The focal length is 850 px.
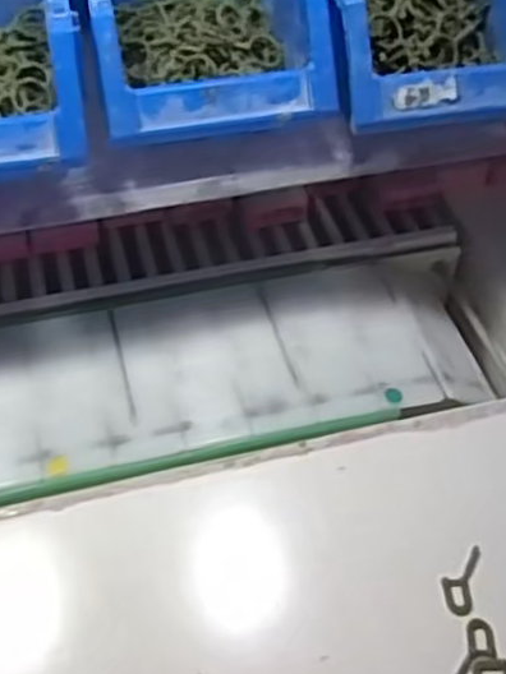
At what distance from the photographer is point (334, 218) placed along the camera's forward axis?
0.597 metres

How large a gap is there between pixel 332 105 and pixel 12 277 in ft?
0.782

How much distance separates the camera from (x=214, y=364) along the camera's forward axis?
1.635ft

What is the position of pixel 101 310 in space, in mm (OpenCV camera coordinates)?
(-94, -17, 524)

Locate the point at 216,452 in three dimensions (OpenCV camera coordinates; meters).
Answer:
(-0.020, 0.062, 0.468)

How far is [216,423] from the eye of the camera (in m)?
0.473

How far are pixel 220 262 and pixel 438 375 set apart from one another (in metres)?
0.162

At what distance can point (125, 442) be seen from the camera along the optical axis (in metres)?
0.464

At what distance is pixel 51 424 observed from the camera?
0.471m

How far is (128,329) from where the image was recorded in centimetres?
51.3

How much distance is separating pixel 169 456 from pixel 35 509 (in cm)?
7.5

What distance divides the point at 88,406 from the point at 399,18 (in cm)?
28.2

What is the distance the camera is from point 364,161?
48.1 cm

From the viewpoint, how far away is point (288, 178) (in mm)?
466

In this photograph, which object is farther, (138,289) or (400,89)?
(138,289)

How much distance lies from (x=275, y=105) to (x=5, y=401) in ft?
0.728

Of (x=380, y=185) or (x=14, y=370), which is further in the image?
(x=380, y=185)

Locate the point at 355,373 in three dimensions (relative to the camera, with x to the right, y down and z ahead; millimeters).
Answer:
(59, 20, 499)

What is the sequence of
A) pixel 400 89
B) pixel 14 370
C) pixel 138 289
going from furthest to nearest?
1. pixel 138 289
2. pixel 14 370
3. pixel 400 89

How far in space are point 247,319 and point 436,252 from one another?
160mm

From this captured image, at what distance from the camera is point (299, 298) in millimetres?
539

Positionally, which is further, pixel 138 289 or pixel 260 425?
pixel 138 289

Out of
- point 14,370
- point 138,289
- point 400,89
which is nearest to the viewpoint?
point 400,89
